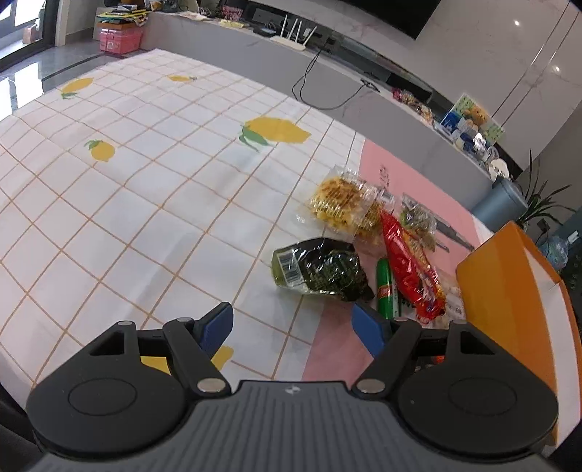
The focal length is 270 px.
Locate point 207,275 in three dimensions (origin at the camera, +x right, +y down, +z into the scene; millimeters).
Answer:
(-68, 25, 209)

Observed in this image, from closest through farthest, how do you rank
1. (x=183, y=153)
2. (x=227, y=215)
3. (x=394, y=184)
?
(x=227, y=215)
(x=183, y=153)
(x=394, y=184)

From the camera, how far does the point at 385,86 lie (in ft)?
4.684

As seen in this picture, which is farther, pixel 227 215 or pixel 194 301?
pixel 227 215

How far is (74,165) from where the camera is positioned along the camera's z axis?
208mm

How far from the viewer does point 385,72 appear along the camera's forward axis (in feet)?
4.479

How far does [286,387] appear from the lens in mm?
60

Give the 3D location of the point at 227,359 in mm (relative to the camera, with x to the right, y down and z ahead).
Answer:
(-46, 83, 177)

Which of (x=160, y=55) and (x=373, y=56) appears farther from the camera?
(x=373, y=56)

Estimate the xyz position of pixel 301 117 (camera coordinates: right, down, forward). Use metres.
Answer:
(0.015, -0.221, 0.440)

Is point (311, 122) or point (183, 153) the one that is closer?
point (183, 153)

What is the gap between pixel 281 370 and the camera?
18.6 cm

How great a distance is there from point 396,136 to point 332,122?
1091 mm

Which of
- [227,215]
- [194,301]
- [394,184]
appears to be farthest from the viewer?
[394,184]

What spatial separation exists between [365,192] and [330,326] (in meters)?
0.163

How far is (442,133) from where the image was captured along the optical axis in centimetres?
132.2

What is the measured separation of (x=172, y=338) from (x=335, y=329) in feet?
0.556

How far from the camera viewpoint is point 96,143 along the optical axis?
23.6cm

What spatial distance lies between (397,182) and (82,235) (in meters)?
0.449

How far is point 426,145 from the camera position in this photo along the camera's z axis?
1.335 m

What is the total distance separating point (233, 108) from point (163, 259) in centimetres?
28.1

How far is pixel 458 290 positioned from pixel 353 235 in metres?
0.175

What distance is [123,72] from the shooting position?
344 millimetres
